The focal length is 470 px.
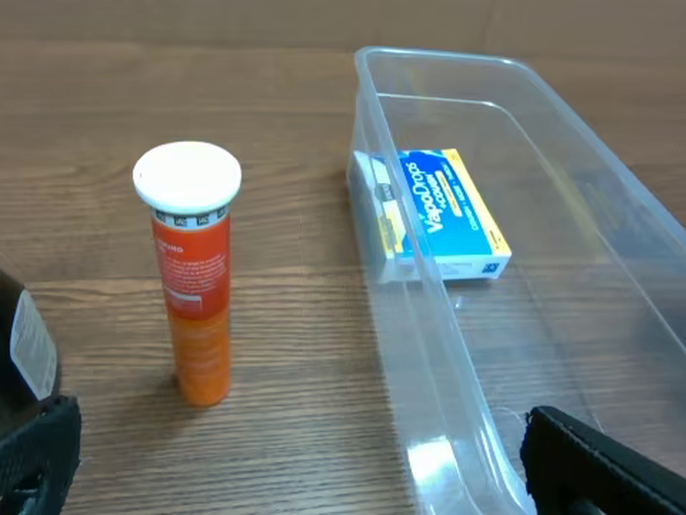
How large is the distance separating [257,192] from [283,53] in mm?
272

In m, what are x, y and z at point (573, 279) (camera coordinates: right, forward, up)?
(0.162, 0.343, -0.016)

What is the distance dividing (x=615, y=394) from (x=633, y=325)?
47 millimetres

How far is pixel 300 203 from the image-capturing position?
0.358m

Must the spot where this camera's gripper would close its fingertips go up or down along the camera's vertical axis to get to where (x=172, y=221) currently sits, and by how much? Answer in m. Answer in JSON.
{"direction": "up", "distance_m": 0.046}

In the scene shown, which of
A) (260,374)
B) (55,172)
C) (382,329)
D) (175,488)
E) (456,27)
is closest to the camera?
(175,488)

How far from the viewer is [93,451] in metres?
0.206

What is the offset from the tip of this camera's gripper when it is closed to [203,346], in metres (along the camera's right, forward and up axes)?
(-0.050, 0.099, -0.004)

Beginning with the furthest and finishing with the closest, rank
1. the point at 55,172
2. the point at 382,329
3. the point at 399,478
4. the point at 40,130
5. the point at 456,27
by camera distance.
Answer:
the point at 456,27 > the point at 40,130 > the point at 55,172 > the point at 382,329 > the point at 399,478

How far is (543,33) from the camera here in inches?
25.19

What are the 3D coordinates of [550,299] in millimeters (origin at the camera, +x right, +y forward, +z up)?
(140, 327, -29)

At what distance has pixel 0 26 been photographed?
491 mm

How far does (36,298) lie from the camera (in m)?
0.258

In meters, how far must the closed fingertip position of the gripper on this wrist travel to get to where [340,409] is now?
0.157

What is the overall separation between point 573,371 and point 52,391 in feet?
0.949

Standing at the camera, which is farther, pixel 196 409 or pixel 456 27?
pixel 456 27

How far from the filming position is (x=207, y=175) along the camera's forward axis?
0.146m

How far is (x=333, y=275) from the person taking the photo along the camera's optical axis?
12.26 inches

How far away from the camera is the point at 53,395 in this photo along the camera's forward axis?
0.220m

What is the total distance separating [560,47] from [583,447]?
708mm

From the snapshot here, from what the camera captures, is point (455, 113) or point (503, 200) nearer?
point (455, 113)

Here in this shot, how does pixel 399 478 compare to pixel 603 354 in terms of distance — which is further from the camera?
pixel 603 354

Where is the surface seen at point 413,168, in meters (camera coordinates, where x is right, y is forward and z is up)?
(0.051, 0.346, 0.065)

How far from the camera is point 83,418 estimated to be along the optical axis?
21.6cm

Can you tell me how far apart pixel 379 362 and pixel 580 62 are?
1.977ft

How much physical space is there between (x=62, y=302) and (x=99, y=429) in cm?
8.7

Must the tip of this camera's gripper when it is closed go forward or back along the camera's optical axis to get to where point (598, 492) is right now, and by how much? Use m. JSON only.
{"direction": "back", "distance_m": 0.018}
